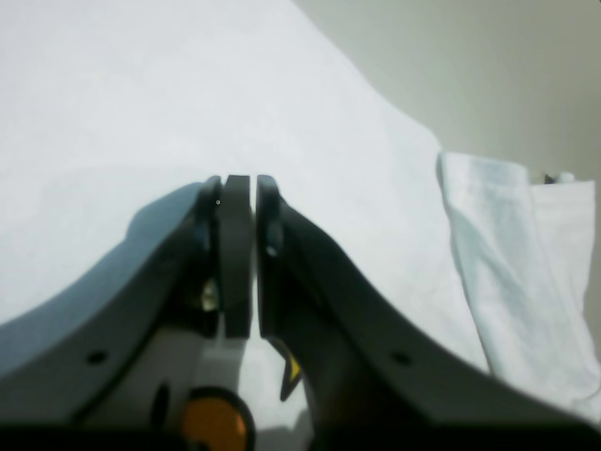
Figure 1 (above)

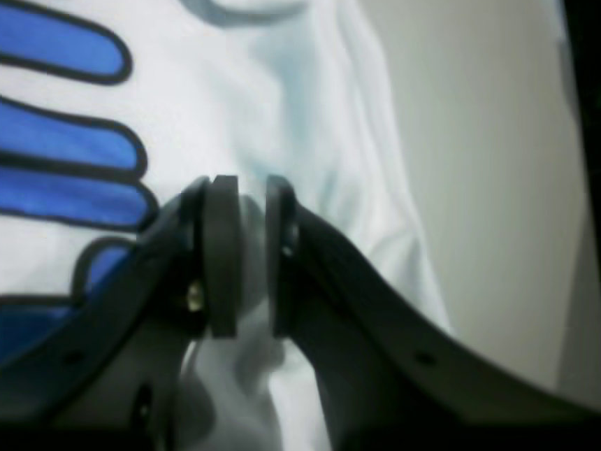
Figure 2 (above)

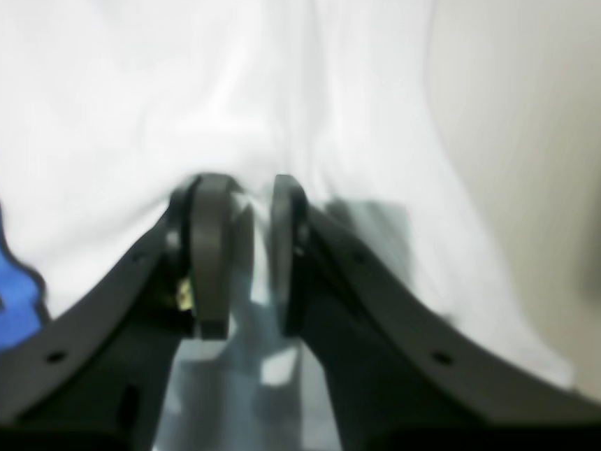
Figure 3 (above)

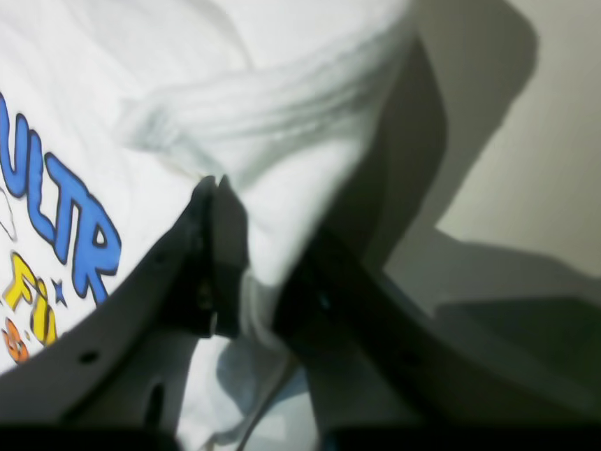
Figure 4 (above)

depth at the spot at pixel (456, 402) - 5.5 centimetres.
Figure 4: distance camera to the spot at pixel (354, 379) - 7.0 centimetres.
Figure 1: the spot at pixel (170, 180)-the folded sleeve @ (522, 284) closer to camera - The spot at pixel (170, 180).
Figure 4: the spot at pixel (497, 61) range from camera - 8.3 centimetres.
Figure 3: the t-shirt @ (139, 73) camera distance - 12.0 centimetres.
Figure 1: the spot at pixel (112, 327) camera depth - 6.2 centimetres.
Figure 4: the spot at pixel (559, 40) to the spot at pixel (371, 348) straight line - 6.9 centimetres.
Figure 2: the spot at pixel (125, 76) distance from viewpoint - 12.0 centimetres.
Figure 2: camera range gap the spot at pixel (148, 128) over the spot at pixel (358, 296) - 4.9 centimetres.
